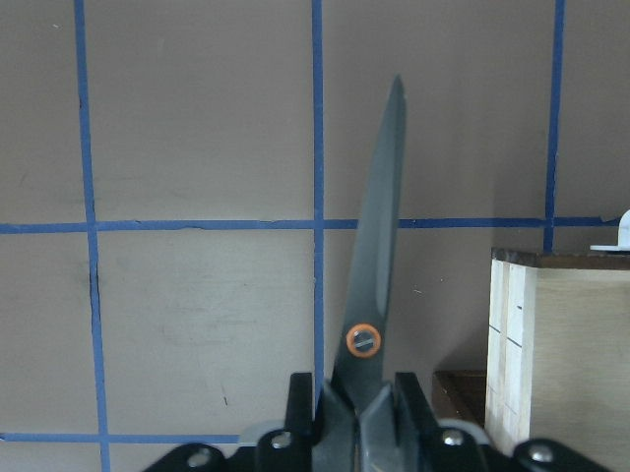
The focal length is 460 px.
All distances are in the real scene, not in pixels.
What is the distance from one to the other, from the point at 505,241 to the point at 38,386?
20.99 inches

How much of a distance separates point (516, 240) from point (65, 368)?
1.665ft

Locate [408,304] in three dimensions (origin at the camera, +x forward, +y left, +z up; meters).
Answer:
(0.488, -0.095, -0.074)

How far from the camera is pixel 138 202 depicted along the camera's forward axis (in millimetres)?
480

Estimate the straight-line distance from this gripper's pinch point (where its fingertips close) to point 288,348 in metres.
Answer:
0.343

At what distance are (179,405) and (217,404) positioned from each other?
42 millimetres

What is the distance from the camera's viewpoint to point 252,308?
0.491m

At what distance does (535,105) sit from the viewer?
46.4 cm

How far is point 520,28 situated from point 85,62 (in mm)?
443

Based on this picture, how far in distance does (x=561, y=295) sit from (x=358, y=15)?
32.5 cm

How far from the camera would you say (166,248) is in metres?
0.485

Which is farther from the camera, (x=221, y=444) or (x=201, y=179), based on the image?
(x=221, y=444)

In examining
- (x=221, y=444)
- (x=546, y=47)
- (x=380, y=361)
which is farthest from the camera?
(x=221, y=444)

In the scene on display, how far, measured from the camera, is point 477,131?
468 mm

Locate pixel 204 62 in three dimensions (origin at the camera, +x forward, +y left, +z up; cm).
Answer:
(46.4, 11.7, 17.6)

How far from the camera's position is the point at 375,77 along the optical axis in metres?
0.463

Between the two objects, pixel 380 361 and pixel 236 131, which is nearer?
pixel 380 361

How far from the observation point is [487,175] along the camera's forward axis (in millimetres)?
472

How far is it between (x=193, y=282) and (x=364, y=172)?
217mm

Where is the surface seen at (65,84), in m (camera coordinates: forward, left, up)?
(0.468, 0.262, 0.156)

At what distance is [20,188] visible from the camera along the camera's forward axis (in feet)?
1.576

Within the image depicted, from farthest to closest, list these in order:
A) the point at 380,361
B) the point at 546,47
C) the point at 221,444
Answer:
the point at 221,444 > the point at 546,47 > the point at 380,361

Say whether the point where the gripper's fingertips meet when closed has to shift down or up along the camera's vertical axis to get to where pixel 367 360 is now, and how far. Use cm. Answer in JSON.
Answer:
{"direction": "up", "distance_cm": 2.0}

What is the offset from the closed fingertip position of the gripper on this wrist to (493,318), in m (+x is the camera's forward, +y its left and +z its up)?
(0.205, -0.128, -0.008)

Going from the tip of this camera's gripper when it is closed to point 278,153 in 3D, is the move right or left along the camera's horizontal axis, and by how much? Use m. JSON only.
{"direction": "left", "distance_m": 0.055}

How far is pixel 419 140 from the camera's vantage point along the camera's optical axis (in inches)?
18.48
